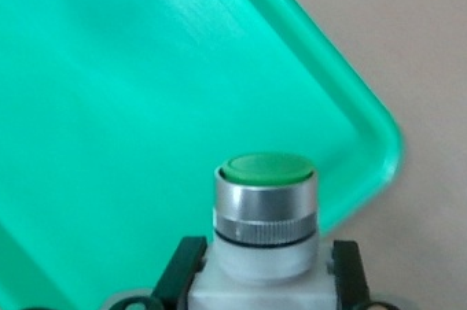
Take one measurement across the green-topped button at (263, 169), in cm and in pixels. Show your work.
Real span ≈ 2.5 cm
Edges: (221, 169), (313, 169)
Apparent span = 313 − 221 = 92 px
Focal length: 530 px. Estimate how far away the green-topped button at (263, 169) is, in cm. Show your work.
Distance = focal length × real span / apparent span = 530 × 2.5 / 92 = 14.4 cm
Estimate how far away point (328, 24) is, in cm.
31.2
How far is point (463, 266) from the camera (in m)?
0.33
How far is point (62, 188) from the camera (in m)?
0.33
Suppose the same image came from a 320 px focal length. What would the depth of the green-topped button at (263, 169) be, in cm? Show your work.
Distance = focal length × real span / apparent span = 320 × 2.5 / 92 = 8.7 cm
